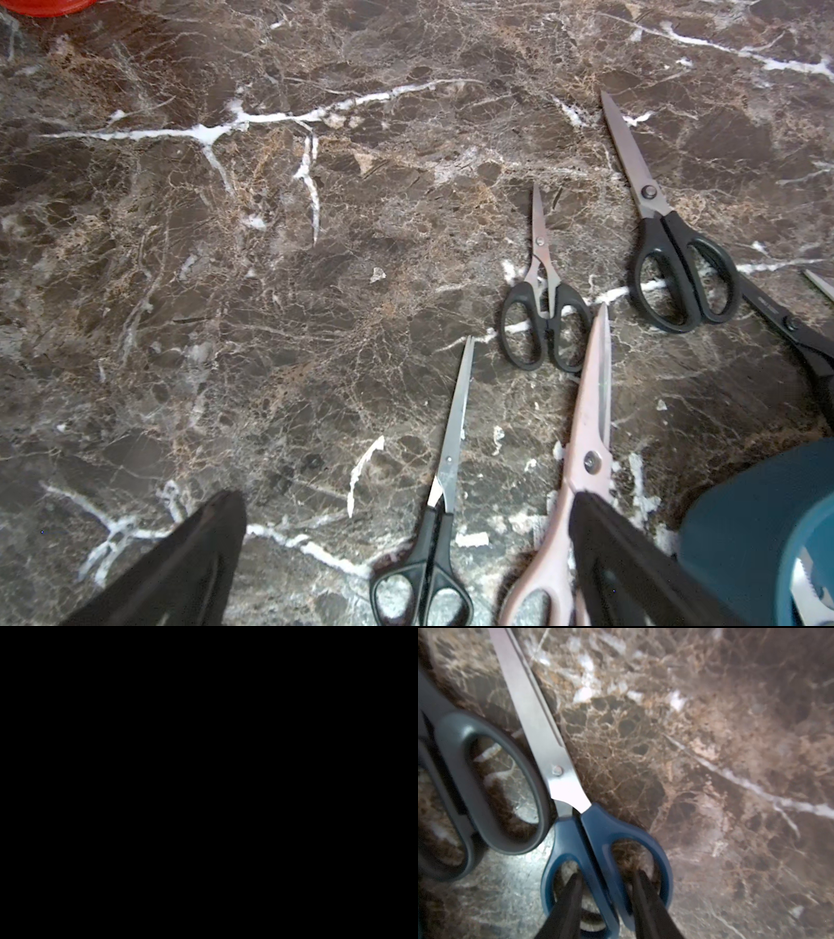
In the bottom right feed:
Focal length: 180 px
Before grasping the blue-handled scissors near column 599, row 827, what lateral and vertical alignment move is needed? Answer in centimetres.
0.3 left / 3.3 up
